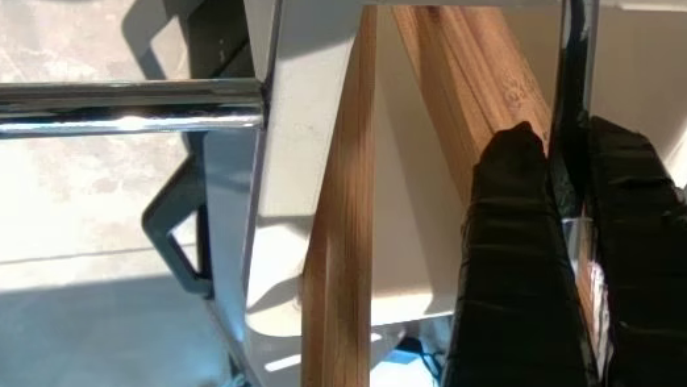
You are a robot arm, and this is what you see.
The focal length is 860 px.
> Estimate the true distance between the light-brown wooden chopstick at x=338, y=342 and the point at x=7, y=308. Tell me briefly.
Best guess: 1.130 m.
> Estimate the true distance between the point at x=271, y=303 and the point at x=84, y=373. Tell me briefly.
Best guess: 1.258 m.
> Estimate the true distance between the point at x=83, y=244 and the point at x=279, y=211. Tell me briefly.
Best guess: 1.010 m.
> Estimate the true distance between the point at x=338, y=324 and the point at x=141, y=44. Tell me briefly.
Best guess: 0.710 m.
> Checking: how far is the light-brown wooden chopstick at x=338, y=342 from my camera right now? Tell me briefly.
Approximately 0.136 m.
> Compared with the point at x=83, y=244, is the point at x=141, y=44 farther from the camera? Write 1 for yes and 0 for no.
0
> Give the depth of the point at x=271, y=303 relative to the camera. Answer in a sentence.
That's 0.159 m.
